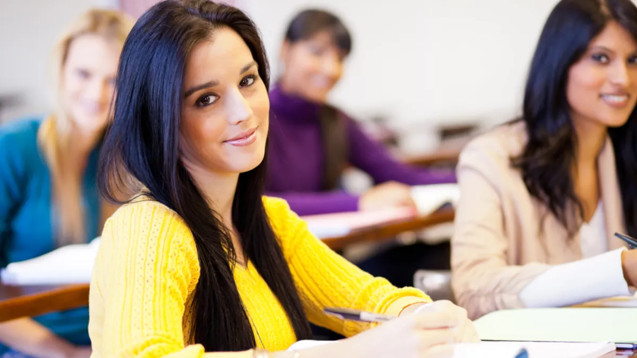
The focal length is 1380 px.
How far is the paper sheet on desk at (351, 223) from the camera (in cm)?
252.6
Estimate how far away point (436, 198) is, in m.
2.77
